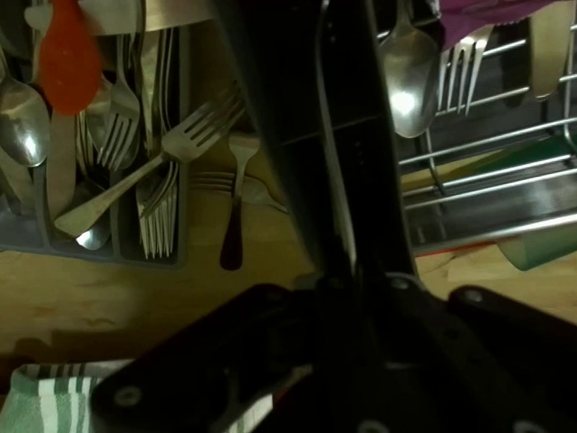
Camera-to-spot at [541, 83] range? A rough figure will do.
28 centimeters.
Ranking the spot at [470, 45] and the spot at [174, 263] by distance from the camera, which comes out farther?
The spot at [174, 263].
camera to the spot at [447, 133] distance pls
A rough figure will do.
32 centimeters.
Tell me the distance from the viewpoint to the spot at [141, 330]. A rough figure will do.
52 centimeters.
